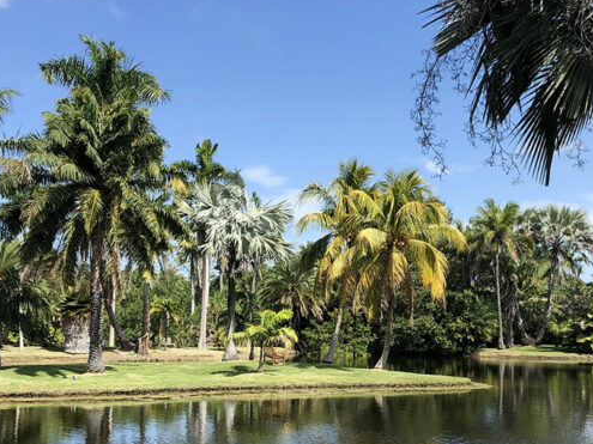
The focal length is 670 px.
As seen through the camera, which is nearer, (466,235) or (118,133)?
(118,133)

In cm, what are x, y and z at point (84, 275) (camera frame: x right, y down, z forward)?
(-1413, 371, 4622)

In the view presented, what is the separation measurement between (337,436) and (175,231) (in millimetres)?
19130

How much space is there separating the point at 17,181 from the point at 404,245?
20.2 metres

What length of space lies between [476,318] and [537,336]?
1074cm

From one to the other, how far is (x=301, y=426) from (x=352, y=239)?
17639 mm

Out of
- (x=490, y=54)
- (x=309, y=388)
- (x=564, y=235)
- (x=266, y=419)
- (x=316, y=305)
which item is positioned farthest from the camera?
(x=564, y=235)

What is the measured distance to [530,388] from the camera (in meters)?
37.0

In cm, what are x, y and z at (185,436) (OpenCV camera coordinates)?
(-350, 681, 2112)

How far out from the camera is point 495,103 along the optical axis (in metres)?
8.66

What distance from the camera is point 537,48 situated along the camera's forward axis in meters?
7.94

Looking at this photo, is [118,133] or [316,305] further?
[316,305]

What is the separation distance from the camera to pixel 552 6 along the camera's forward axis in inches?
302

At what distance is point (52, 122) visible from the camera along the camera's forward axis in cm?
3406

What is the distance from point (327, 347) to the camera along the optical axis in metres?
58.5

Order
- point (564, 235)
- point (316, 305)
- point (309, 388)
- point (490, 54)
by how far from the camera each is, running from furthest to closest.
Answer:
point (564, 235) → point (316, 305) → point (309, 388) → point (490, 54)

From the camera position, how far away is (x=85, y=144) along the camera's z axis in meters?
34.7

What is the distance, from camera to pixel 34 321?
3900 centimetres

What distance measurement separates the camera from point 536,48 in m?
7.96

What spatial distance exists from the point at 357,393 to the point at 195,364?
400 inches

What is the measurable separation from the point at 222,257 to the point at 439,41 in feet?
116

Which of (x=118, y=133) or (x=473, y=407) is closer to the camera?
(x=473, y=407)

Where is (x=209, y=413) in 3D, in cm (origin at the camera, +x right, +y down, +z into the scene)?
(-343, 762, 2642)
